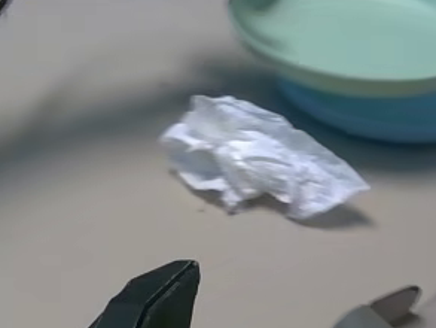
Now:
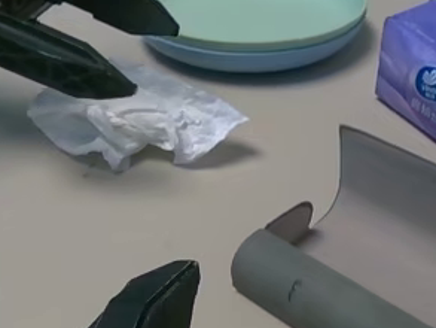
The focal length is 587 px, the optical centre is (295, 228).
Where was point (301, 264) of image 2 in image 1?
out of view
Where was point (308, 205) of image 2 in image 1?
[416, 289]
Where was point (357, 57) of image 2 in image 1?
out of view
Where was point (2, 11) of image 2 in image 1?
moved
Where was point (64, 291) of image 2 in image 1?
hidden
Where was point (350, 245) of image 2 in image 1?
out of view
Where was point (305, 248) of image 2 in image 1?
out of view
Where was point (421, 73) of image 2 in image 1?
out of view
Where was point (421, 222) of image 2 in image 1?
out of view
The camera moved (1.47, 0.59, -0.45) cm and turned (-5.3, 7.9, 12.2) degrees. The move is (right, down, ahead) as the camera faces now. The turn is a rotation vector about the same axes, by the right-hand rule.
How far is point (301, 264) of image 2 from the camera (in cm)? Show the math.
In image 1: out of view, so can't triangulate
Estimated depth ≈ 24.9 cm
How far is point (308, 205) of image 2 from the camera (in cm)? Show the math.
In image 1: (416, 289)
Lens distortion: small
Corrected for the turn = (416, 289) rotated by (5.3, -7.9, -12.2) degrees = (338, 216)
Shift in x = 338 - 308 = 30 px
Pixels from centre = 338 - 295 = 43 px
Depth = (focal length × move right - pixels from centre × move ahead) / shift = (587 × 1.47 - 43 × (-0.45)) / 30 = (862.89 - (-19.35)) / 30 = 882.24 / 30 = 29.4 cm
